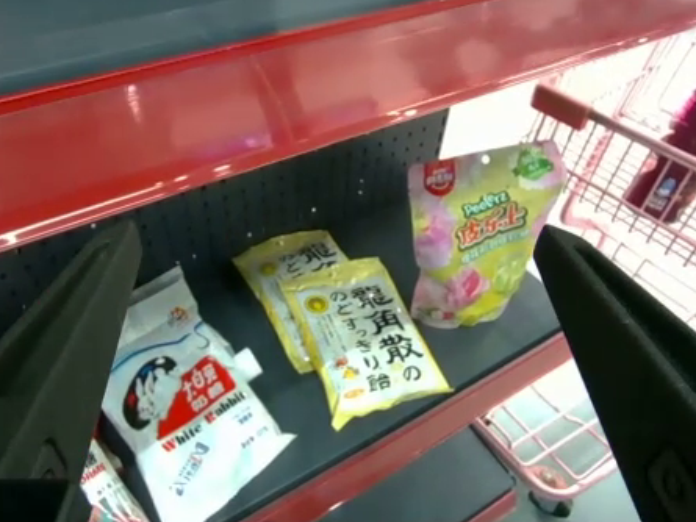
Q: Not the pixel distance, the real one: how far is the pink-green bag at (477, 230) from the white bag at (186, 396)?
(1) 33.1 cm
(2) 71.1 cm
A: (1)
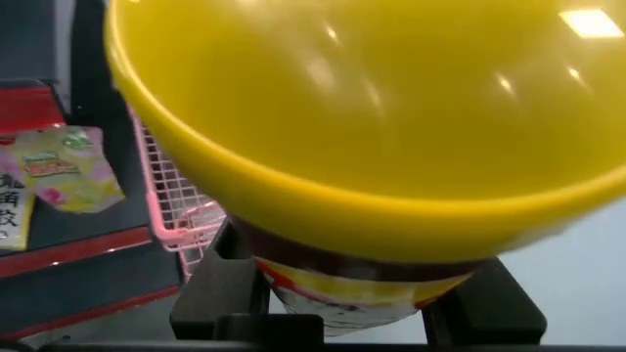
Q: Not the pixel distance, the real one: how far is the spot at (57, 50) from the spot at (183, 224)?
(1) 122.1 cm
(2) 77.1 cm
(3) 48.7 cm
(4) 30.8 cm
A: (4)
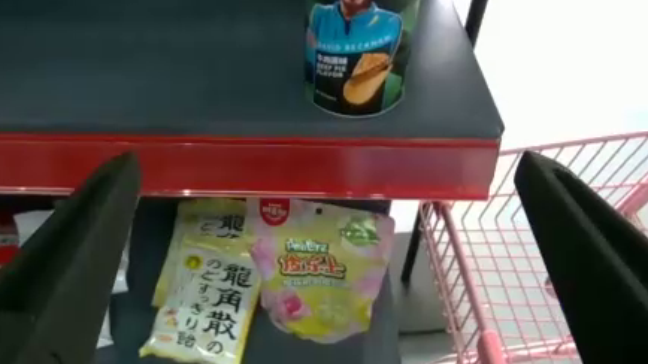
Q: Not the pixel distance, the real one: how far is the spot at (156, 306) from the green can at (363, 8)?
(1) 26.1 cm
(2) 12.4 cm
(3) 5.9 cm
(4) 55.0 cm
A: (4)
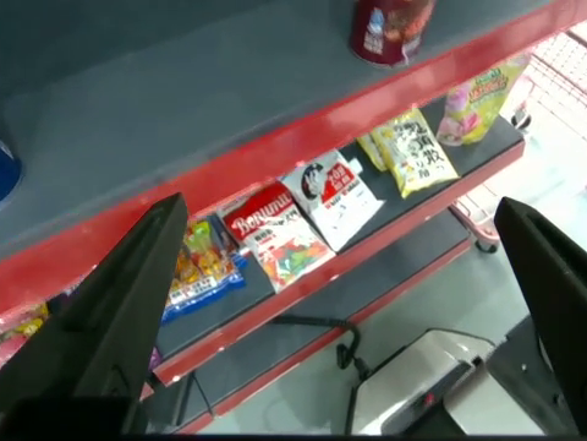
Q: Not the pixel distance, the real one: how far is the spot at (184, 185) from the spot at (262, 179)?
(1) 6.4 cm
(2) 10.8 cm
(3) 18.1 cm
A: (1)
